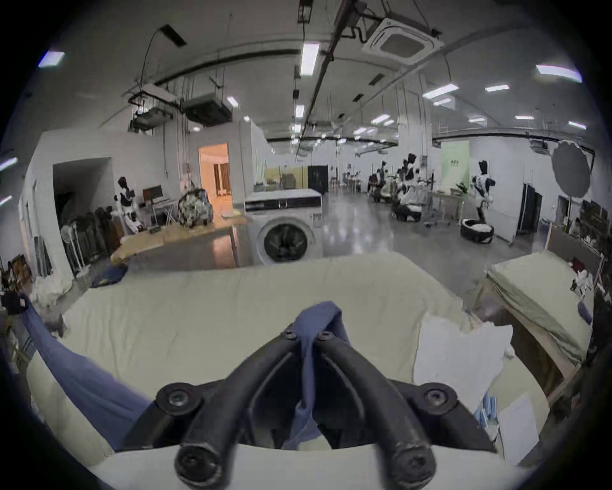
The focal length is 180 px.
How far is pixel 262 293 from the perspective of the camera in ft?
2.256

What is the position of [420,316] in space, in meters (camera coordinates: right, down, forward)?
(0.383, 0.239, 0.495)

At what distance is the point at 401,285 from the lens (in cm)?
67.2

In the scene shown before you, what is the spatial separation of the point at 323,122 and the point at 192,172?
226.40 inches

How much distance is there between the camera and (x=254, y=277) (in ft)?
2.625

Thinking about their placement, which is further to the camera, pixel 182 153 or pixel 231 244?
pixel 182 153

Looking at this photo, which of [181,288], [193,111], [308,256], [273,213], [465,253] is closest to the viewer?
[181,288]

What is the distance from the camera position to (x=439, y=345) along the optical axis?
0.364m

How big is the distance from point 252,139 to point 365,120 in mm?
4993

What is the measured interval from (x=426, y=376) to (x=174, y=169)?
6.772 meters

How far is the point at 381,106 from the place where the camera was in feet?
19.110

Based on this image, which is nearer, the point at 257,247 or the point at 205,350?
the point at 205,350

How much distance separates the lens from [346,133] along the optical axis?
6894 millimetres

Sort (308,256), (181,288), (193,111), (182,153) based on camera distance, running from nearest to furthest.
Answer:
(181,288), (308,256), (193,111), (182,153)

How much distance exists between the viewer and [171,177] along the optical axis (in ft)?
15.003

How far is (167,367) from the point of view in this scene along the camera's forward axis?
1.090 ft

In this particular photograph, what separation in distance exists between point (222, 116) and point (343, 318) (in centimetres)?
635.2

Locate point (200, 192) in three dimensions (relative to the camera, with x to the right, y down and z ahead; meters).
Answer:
(-0.742, -0.370, 1.112)

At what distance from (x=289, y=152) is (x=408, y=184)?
17.408ft

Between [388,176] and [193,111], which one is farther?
[388,176]

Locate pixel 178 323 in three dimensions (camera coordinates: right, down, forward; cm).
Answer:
(-45.5, 27.9, 50.2)

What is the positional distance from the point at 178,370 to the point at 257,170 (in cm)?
671.0

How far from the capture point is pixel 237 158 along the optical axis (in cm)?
542.1
